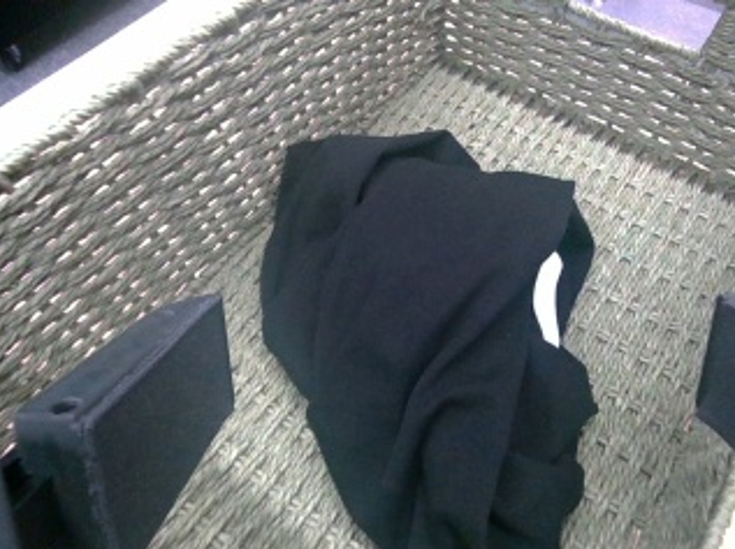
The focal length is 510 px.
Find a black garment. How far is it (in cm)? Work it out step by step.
Position in the image: (413, 239)
Edge pixels: (270, 346), (548, 342)
Span in pixels = sqrt((548 - 270)^2 + (346 - 342)^2) = 278 px
Real span: about 12.5 cm
Depth = focal length * real span / span in pixels = 510 * 12.5 / 278 = 22.9 cm
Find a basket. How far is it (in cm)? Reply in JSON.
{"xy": [731, 147], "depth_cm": 28.6}
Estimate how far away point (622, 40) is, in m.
0.284
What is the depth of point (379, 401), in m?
0.191
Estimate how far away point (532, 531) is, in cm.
19.0
